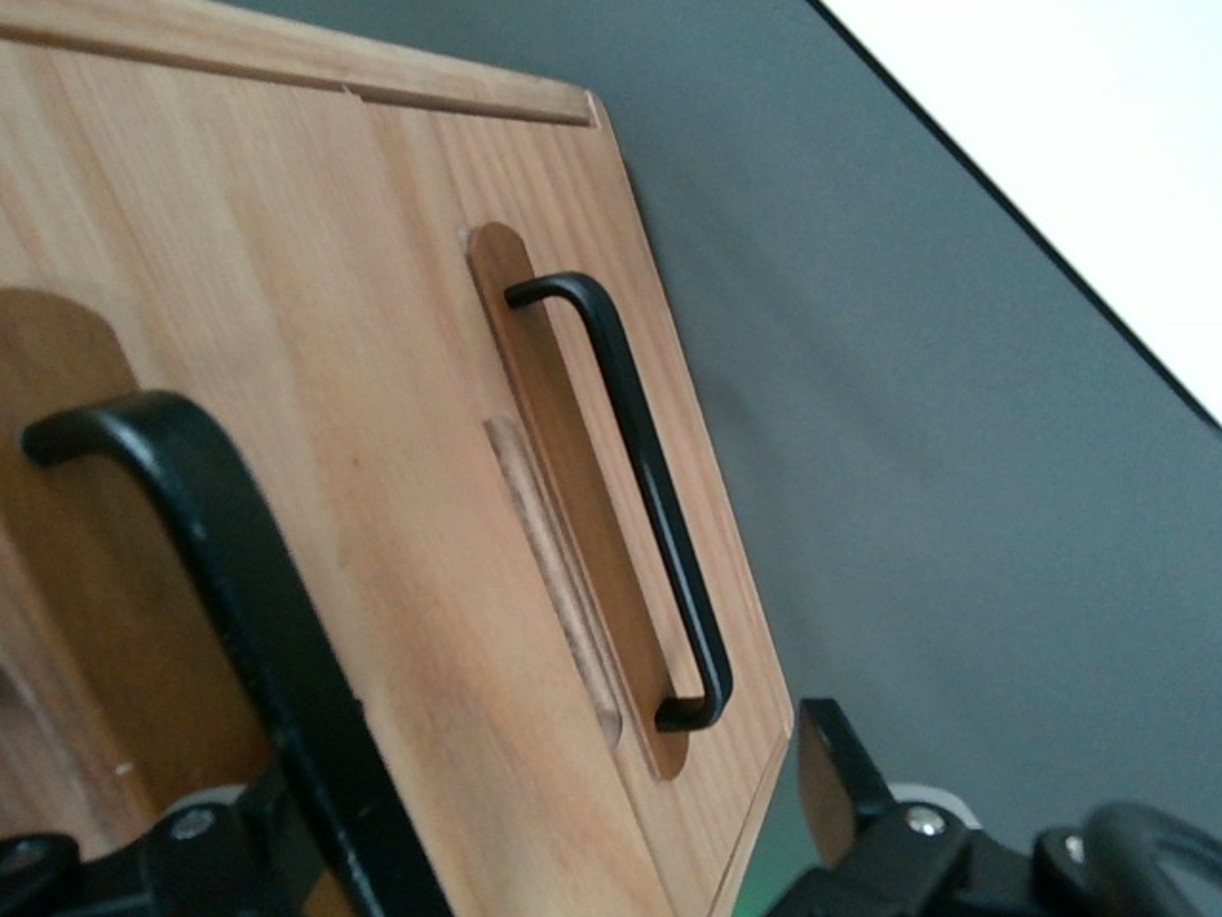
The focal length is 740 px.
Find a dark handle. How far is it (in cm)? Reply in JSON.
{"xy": [159, 434], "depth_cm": 10.3}
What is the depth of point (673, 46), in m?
0.318
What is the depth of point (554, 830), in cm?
21.1
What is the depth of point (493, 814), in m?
0.191
